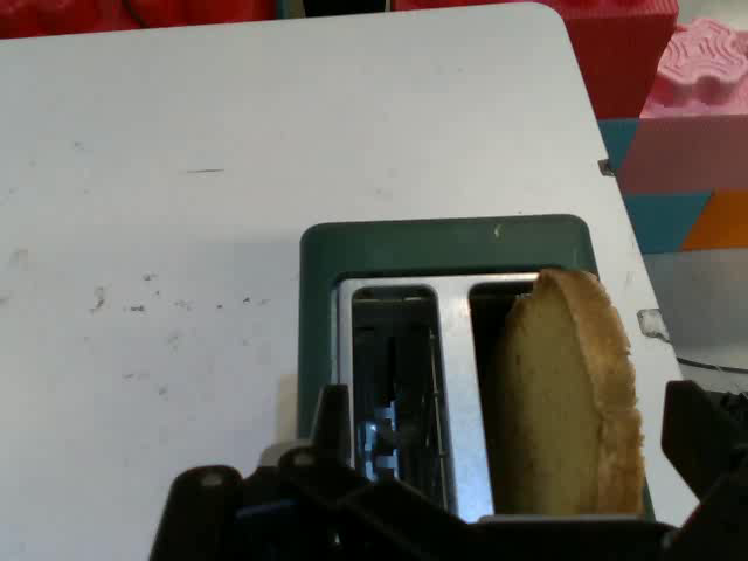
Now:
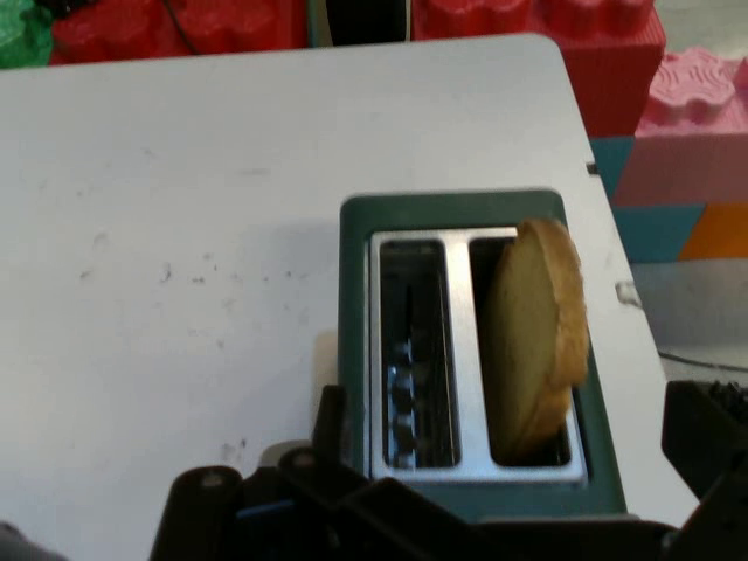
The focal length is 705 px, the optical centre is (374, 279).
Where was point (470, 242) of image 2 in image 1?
[470, 290]
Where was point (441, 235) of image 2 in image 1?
[432, 282]
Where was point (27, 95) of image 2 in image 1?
out of view
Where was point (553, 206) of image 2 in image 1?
[577, 241]
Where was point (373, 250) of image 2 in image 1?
[343, 301]
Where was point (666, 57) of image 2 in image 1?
[676, 29]
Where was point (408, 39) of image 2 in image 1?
[388, 8]
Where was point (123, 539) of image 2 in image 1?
out of view
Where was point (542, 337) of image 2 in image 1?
[579, 449]
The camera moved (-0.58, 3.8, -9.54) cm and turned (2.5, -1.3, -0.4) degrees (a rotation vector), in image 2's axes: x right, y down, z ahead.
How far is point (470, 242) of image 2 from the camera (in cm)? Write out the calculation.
Match in image 1: (470, 290)
Lens distortion: small
Corrected for the turn = (470, 290) rotated by (-2.5, 1.3, 0.4) degrees = (486, 322)
Parallax in y = 322 - 242 = 80 px
Pixels from centre = 322 - 279 = 43 px
Depth = (focal length * move down - pixels from centre * move ahead) / parallax = (705 * 3.8 - 43 * (-9.54)) / 80 = (2679 - (-410.22)) / 80 = 3089.22 / 80 = 38.6 cm
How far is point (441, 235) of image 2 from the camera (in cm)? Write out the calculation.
Match in image 1: (432, 282)
Lens distortion: small
Corrected for the turn = (432, 282) rotated by (-2.5, 1.3, 0.4) degrees = (448, 313)
Parallax in y = 313 - 235 = 78 px
Pixels from centre = 313 - 279 = 34 px
Depth = (focal length * move down - pixels from centre * move ahead) / parallax = (705 * 3.8 - 34 * (-9.54)) / 78 = (2679 - (-324.36)) / 78 = 3003.36 / 78 = 38.5 cm
